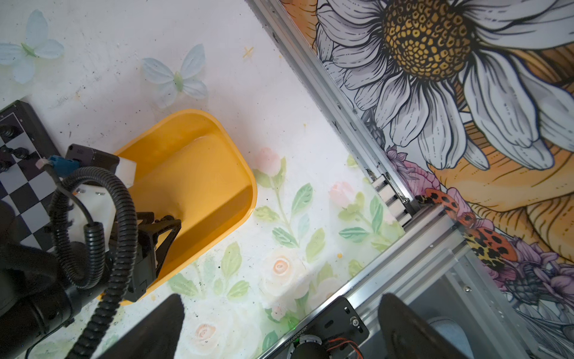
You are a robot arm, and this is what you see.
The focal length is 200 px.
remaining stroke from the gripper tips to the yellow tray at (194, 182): 23.3 centimetres.
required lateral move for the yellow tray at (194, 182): Left.
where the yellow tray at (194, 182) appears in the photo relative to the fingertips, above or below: Above.
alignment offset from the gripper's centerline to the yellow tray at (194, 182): Left 13.6 centimetres and down 4.9 centimetres.
